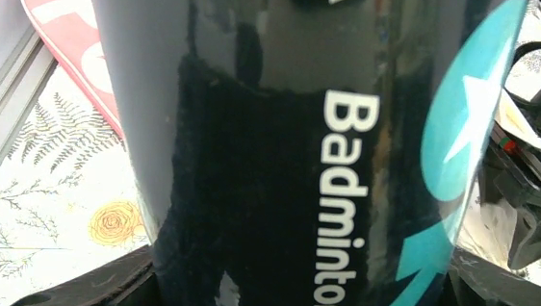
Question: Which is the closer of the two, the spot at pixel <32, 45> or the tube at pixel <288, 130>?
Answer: tube at pixel <288, 130>

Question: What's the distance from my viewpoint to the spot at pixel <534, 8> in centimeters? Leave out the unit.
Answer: 53.4

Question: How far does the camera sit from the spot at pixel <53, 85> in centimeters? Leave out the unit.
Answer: 45.7

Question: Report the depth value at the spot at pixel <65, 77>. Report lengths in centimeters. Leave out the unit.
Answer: 46.3

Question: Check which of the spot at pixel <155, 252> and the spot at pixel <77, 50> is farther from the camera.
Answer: spot at pixel <77, 50>

